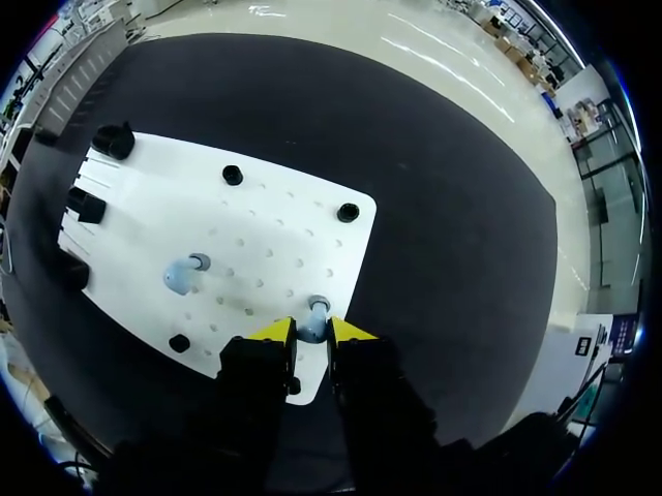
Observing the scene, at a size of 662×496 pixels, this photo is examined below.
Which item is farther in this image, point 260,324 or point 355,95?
point 355,95

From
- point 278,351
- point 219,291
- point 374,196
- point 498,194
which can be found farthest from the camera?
point 498,194

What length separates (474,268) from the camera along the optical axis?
6.31 inches

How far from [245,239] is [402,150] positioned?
14.3 centimetres

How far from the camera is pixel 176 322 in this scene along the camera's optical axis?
0.121m

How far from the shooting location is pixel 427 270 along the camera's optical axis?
153 mm

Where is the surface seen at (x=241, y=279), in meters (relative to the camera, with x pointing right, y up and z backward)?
(-0.049, -0.024, -0.132)

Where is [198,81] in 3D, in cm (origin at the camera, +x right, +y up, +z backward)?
(-12.0, 16.1, -15.0)

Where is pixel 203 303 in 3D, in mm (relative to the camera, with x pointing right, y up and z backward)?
(-75, -41, -126)

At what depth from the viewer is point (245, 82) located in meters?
0.155

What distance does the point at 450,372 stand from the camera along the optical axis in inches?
5.70

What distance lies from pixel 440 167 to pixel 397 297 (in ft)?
0.398

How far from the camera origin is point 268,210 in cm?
14.0

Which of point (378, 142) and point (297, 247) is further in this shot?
point (378, 142)

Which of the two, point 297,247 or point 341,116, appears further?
point 341,116

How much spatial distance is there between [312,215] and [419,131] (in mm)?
134

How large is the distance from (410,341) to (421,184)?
0.412ft

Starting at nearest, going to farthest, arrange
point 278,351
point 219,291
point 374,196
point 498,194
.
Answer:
1. point 278,351
2. point 219,291
3. point 374,196
4. point 498,194

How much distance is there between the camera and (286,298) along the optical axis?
134 mm

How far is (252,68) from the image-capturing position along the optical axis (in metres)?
0.159

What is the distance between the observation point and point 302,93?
0.160 meters

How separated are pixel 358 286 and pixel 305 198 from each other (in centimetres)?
6.9

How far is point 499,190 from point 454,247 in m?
0.110
